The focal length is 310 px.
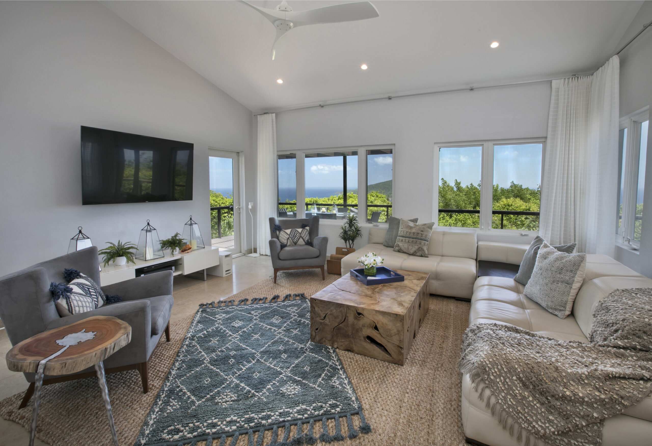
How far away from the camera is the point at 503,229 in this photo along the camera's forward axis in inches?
173

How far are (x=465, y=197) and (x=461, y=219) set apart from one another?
0.35 meters

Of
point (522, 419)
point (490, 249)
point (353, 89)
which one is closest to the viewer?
point (522, 419)

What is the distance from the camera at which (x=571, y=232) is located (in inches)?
150

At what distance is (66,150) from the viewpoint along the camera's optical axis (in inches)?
130

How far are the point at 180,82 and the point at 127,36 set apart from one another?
821mm

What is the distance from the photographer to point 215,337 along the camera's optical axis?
8.89ft

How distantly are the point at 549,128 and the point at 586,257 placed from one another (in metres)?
2.27

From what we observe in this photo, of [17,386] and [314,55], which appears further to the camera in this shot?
[314,55]

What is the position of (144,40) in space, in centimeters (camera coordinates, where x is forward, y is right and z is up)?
(404, -239, 240)

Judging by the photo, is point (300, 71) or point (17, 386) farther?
point (300, 71)

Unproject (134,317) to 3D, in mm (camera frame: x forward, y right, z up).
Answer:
(1923, -1202, -593)

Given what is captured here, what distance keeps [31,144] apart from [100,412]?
2745mm

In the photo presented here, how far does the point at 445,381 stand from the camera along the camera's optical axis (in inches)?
82.7

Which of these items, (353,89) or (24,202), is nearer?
(24,202)

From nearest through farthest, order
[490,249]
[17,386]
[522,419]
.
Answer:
[522,419], [17,386], [490,249]

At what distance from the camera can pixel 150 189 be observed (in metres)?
4.02

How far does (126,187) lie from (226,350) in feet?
8.22

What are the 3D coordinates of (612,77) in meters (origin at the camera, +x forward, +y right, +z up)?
(3.11, 2.91, 1.48)

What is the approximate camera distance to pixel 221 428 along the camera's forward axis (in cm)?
170

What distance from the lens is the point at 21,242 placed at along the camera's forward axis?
3.00 m

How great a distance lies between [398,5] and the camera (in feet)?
10.0

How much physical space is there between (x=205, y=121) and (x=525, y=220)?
5.07 meters
